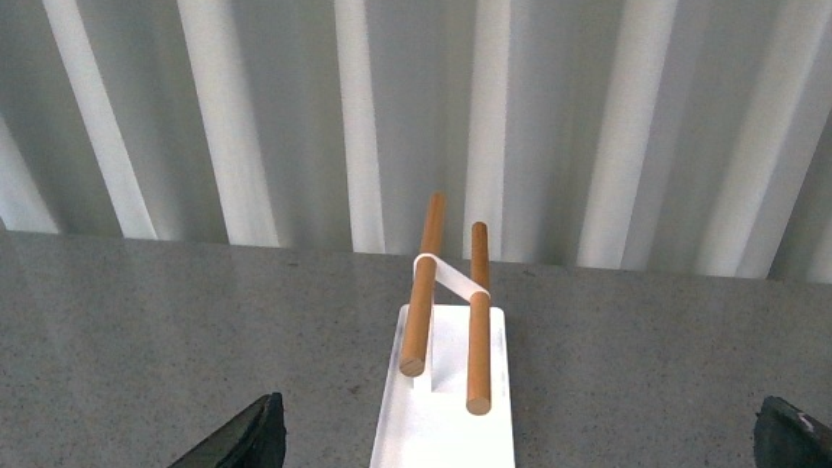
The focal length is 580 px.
Query: if the hand moves 50 cm straight ahead, does it still fall short of the white tray near (442, 458)
True or false?
Result: False
Query: The white tray near (442, 458) — how much sideways and how much up or down to line up? Give it in centimeters. A rough figure will do. Reply in plain English.
Result: The alignment correction needed for the white tray near (442, 458) in the gripper's frame is 2 cm to the left and 26 cm down.
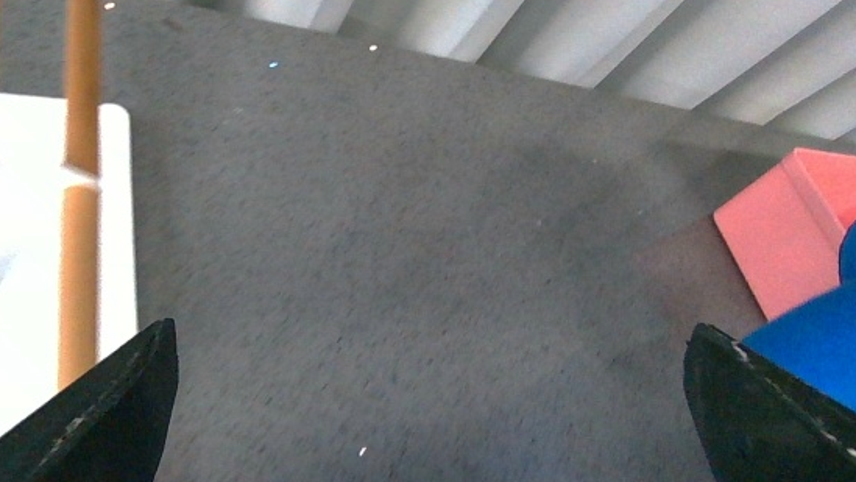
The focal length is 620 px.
Query: if the hand moves 30 cm straight ahead, does it still fall short of the white tray near (7, 340)
True or false?
Result: False
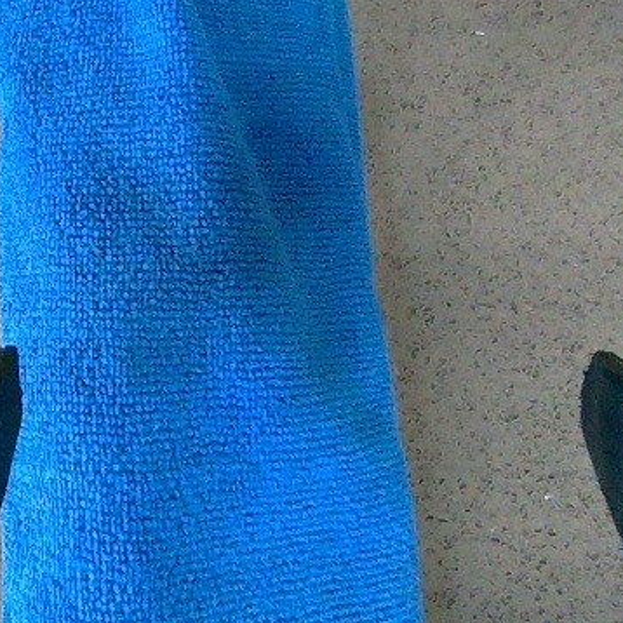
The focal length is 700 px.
Query: if the hand moves 6.1 cm straight ahead, does it still fall short of the blue towel near (209, 486)
True or false?
Result: False
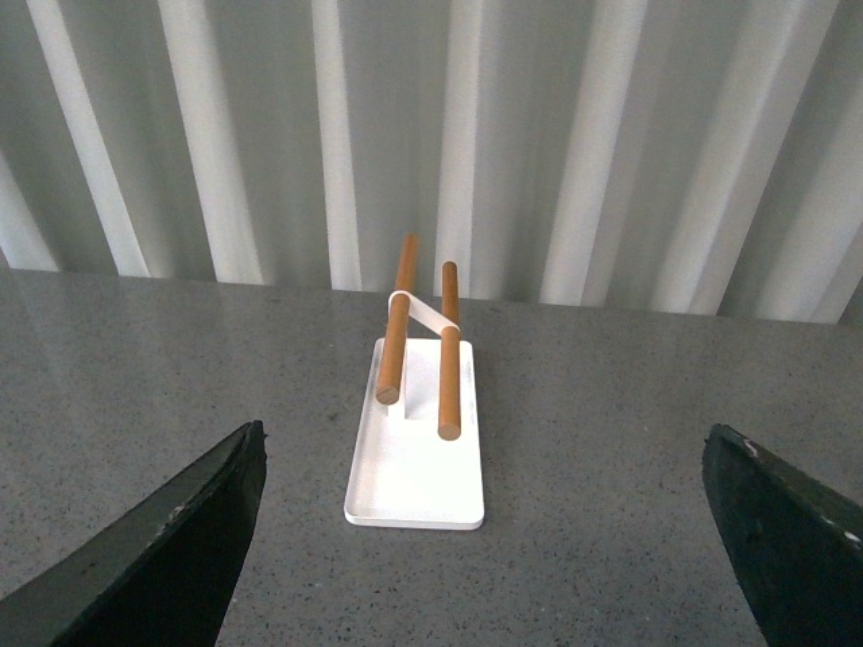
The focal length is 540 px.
Query: if the hand moves 50 cm straight ahead, does it still fall short of the white tray near (414, 479)
True or false?
Result: False
